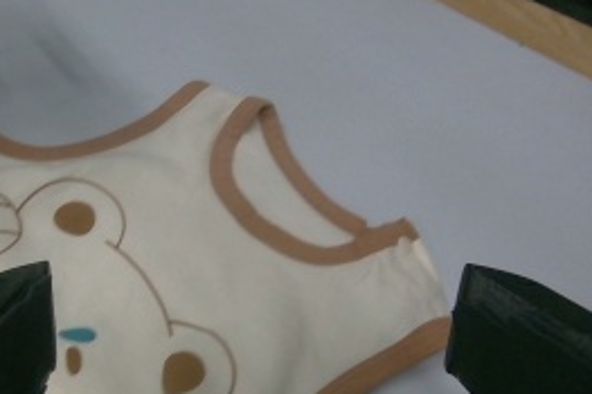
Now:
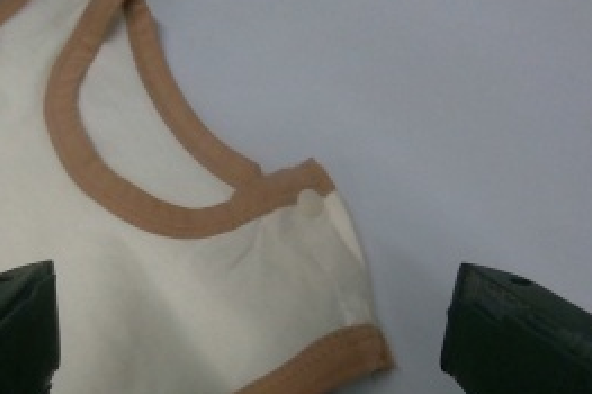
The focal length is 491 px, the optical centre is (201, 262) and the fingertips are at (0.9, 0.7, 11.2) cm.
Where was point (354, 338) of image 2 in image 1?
[440, 326]
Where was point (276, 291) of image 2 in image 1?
[390, 298]
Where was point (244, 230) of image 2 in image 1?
[364, 261]
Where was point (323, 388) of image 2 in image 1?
[418, 358]
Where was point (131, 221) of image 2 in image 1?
[285, 254]
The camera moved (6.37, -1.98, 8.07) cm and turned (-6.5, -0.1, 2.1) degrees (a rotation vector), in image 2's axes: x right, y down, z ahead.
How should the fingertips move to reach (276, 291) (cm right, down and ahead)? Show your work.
In image 1: (390, 298)
Lens distortion: small
With the camera's turn undone = (390, 298) rotated by (6.5, 0.1, -2.1) degrees = (391, 235)
Shift in x = 391 − 276 = 115 px
Pixels from centre = 391 − 201 = 190 px
Depth = (focal length × move right − pixels from centre × move ahead) / shift = (491 × 6.37 − 190 × 8.07) / 115 = (3127.67 − 1533.3) / 115 = 1594.37 / 115 = 13.9 cm
Right of the camera = (x − centre x) × depth / focal length = (276 − 201) × 13.9 / 491 = 2.1 cm
Down from the camera = (y − centre y) × depth / focal length = (291 − 262) × 13.9 / 491 = 0.8 cm
From the fingertips = (right, down, depth) − fingertips = (2.1, 0.8, 13.9) − (0.9, 0.7, 11.2) = (1.2, 0.1, 2.7) cm
Would closing now pinch that exact spot? no
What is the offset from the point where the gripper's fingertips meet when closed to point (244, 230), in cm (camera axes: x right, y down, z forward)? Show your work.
In image 1: (364, 261)
Lens distortion: small
With the camera's turn undone = (364, 261) rotated by (6.5, 0.1, -2.1) degrees = (365, 199)
Shift in x = 365 − 244 = 121 px
Pixels from centre = 365 − 201 = 164 px
Depth = (focal length × move right − pixels from centre × move ahead) / shift = (491 × 6.37 − 164 × 8.07) / 121 = (3127.67 − 1323.48) / 121 = 1804.19 / 121 = 14.9 cm
Right of the camera = (x − centre x) × depth / focal length = (244 − 201) × 14.9 / 491 = 1.3 cm
Down from the camera = (y − centre y) × depth / focal length = (230 − 262) × 14.9 / 491 = -1.0 cm
From the fingertips = (right, down, depth) − fingertips = (1.3, -1.0, 14.9) − (0.9, 0.7, 11.2) = (0.4, -1.7, 3.7) cm
Would closing now pinch that exact spot? no
